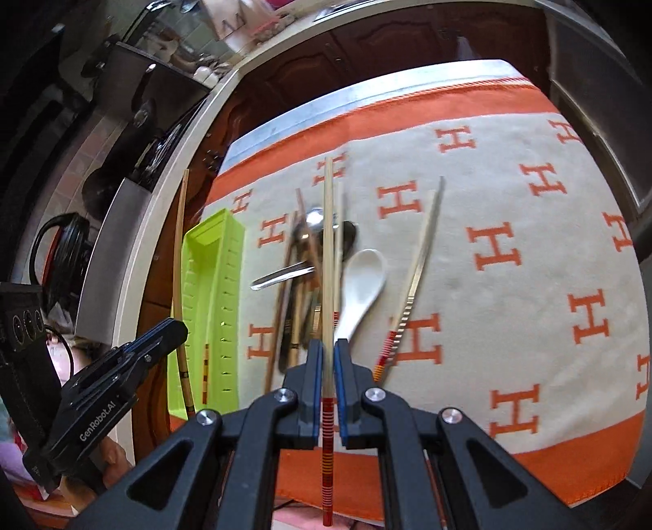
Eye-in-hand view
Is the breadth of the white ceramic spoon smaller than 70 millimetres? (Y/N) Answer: Y
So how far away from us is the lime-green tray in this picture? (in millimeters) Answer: 391 millimetres
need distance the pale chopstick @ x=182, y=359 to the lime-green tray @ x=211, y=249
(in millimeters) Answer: 269 millimetres
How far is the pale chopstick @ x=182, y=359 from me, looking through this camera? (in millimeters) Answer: 163 millimetres
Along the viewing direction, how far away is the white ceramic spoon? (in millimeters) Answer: 241 millimetres
